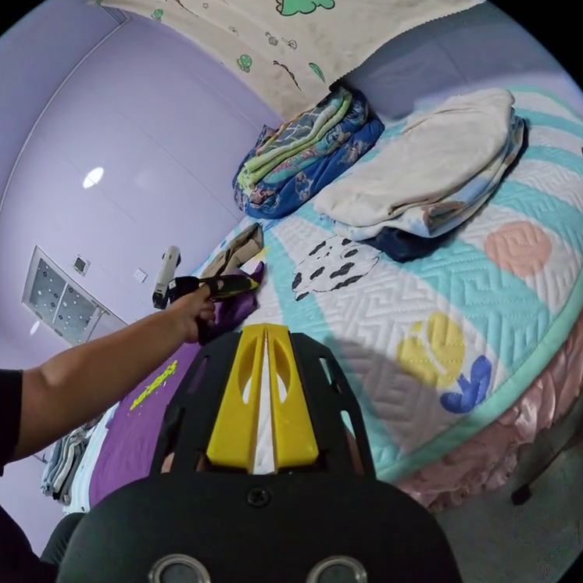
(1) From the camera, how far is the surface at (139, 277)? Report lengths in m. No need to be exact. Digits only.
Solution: 1.64
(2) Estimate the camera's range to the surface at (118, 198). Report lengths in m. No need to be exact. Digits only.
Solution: 1.35
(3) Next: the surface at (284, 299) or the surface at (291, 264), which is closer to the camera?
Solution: surface at (284, 299)
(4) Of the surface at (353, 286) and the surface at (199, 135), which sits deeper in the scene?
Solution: surface at (199, 135)
